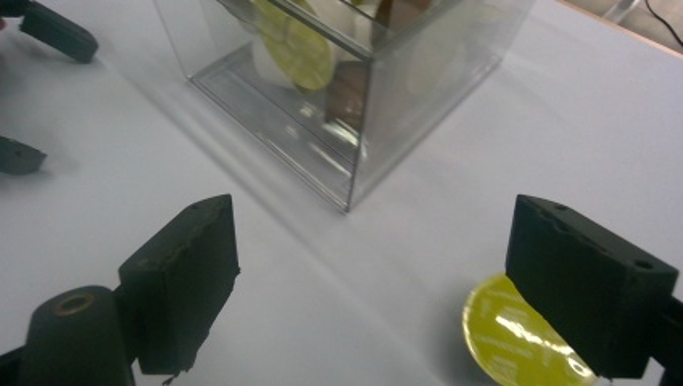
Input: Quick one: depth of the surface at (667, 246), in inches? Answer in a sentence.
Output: From the viewpoint of this photo, the surface at (667, 246) is 8.1 inches away.
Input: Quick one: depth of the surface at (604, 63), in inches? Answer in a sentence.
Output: From the viewpoint of this photo, the surface at (604, 63) is 11.3 inches away.
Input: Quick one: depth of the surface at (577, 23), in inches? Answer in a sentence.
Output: From the viewpoint of this photo, the surface at (577, 23) is 12.3 inches away.
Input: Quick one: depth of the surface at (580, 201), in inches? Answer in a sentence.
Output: From the viewpoint of this photo, the surface at (580, 201) is 8.6 inches away.
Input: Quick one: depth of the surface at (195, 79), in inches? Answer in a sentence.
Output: From the viewpoint of this photo, the surface at (195, 79) is 9.8 inches away.
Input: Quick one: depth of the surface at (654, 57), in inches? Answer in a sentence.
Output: From the viewpoint of this photo, the surface at (654, 57) is 11.6 inches away.
